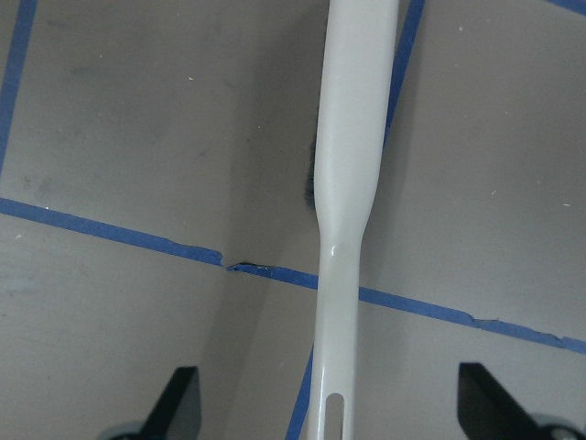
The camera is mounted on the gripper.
the white hand brush forward separation from the jaw tips along the approach axis - 3.4 inches
sideways alignment to the white hand brush - 0.9 inches to the right
